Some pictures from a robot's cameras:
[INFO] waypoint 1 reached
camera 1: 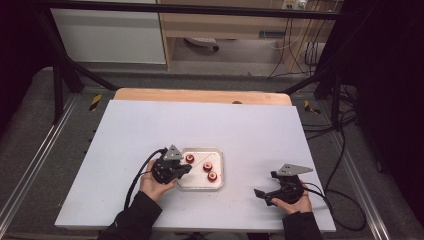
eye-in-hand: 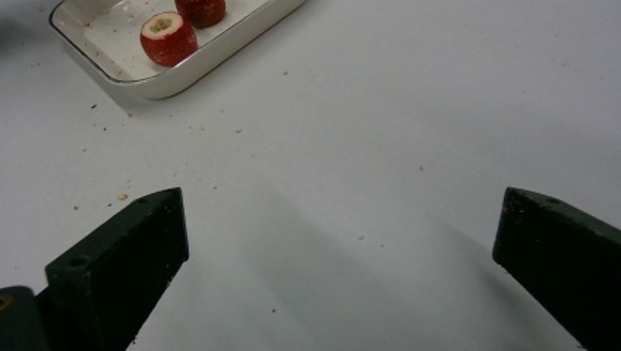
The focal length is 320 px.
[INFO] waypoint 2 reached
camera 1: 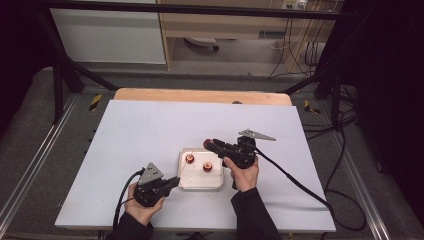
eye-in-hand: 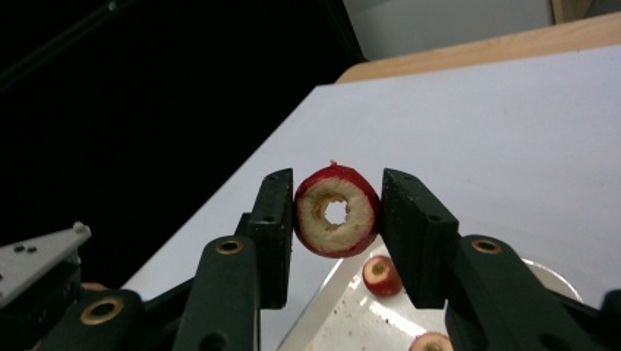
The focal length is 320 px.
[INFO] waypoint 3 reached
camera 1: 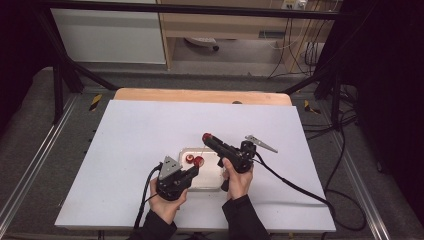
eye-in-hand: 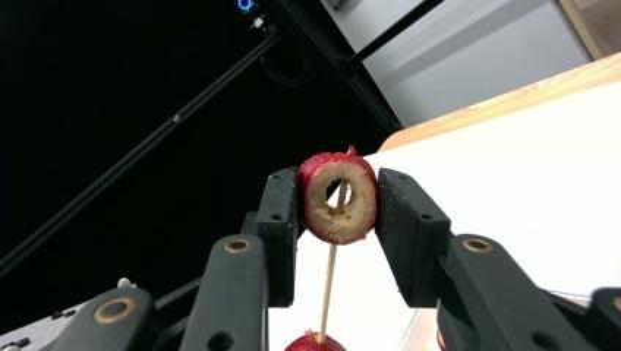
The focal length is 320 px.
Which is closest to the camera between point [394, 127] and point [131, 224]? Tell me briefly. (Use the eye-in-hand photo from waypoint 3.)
Point [131, 224], by the look of it.

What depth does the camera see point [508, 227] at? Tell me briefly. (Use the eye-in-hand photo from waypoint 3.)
About 260 mm.

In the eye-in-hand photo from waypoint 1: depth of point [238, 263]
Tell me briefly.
Depth: 119 mm.

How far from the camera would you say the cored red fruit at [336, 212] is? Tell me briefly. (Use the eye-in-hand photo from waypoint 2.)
329 mm, roughly.

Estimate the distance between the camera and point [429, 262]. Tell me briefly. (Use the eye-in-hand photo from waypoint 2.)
Somewhere near 71 mm.

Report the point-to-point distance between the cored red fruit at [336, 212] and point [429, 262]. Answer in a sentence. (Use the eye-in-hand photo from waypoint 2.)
My estimate is 259 mm.

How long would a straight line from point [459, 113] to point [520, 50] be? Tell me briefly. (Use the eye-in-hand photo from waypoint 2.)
Somewhere around 129 mm.

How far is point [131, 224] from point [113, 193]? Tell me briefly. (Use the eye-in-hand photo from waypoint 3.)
Estimated: 127 mm.

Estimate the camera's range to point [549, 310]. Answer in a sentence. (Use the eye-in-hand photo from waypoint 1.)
It's about 70 mm away.

